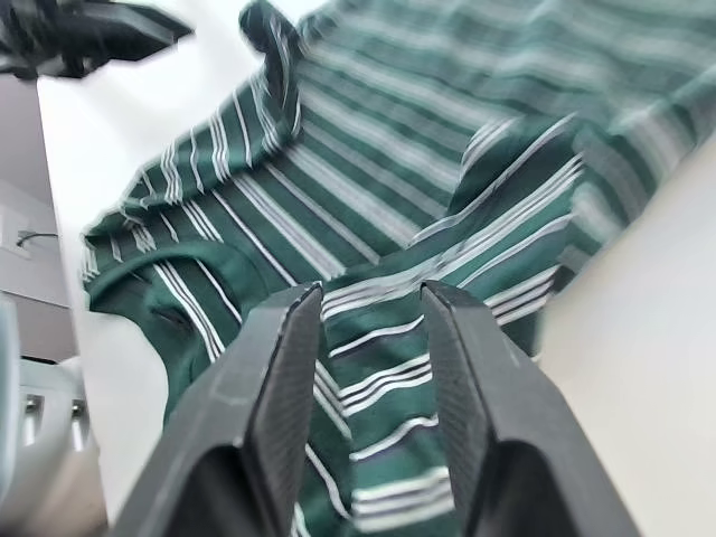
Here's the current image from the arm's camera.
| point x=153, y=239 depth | 25 cm. |
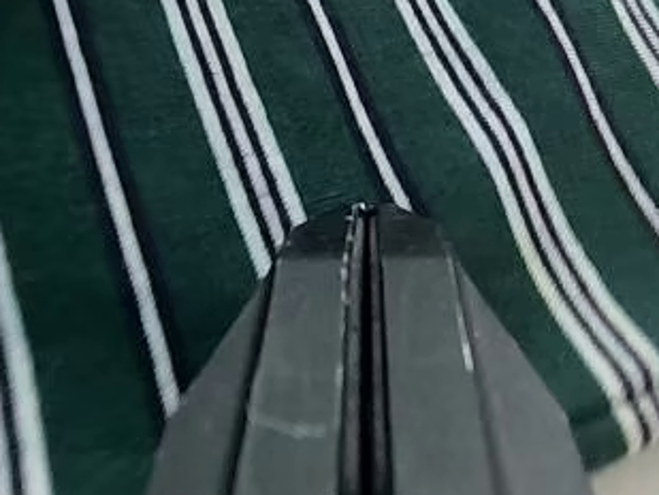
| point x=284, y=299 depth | 7 cm. |
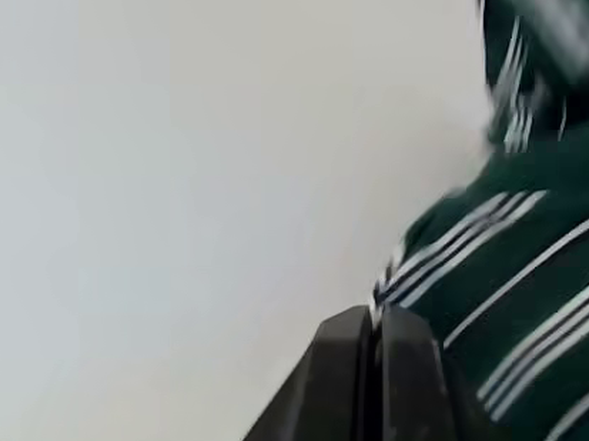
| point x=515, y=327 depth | 9 cm. |
